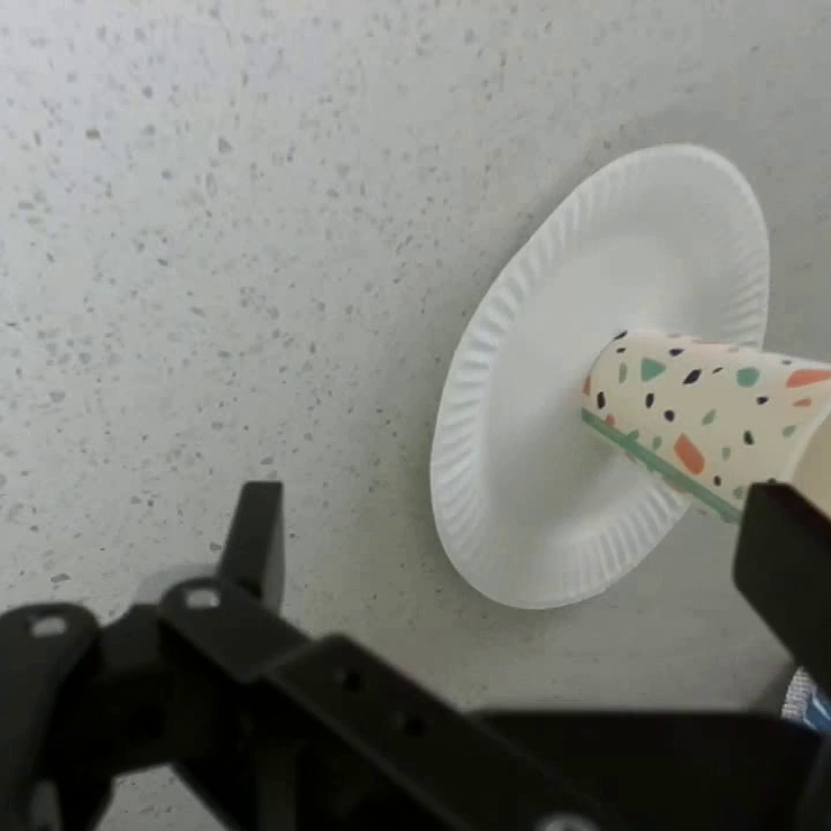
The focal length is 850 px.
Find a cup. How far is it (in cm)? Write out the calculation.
Position in the image: (700, 416)
Endpoints: (726, 519), (756, 348)
Size in the image = sqrt((756 - 726)^2 + (519 - 348)^2) = 174 px
Actual size: about 7.1 cm
Distance from the camera = focal length * actual size / size in the image = 850 * 7.1 / 174 = 34.7 cm
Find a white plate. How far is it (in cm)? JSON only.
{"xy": [532, 450], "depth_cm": 39.8}
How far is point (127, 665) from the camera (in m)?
0.109
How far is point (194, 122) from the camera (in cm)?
25.1
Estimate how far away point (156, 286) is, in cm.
26.4
